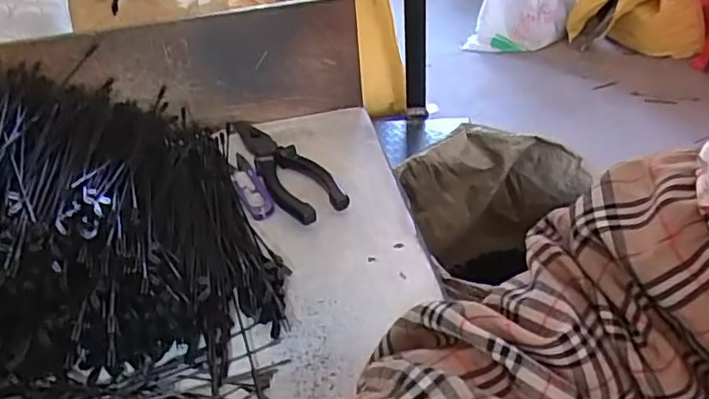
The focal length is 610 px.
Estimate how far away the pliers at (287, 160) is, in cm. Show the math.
Opposite edges: (232, 123), (346, 208)
True span across the line of sight ≈ 12.3 cm
Apparent span = √((346 − 232)² + (208 − 123)²) = 142 px
Distance = focal length × true span / apparent span = 610 × 12.3 / 142 = 52.8 cm
